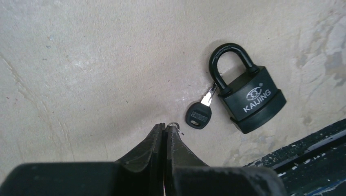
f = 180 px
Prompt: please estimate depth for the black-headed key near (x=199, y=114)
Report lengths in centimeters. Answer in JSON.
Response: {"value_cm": 18.4}

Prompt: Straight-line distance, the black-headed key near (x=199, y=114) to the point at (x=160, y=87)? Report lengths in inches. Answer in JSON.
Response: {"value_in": 2.0}

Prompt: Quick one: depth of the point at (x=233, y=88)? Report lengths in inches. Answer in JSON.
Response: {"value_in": 6.8}

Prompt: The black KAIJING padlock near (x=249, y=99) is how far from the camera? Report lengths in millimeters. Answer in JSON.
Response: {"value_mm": 168}

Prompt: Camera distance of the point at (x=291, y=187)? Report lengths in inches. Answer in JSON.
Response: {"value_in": 9.8}

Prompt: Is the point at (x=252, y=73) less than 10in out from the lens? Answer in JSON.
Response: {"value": true}

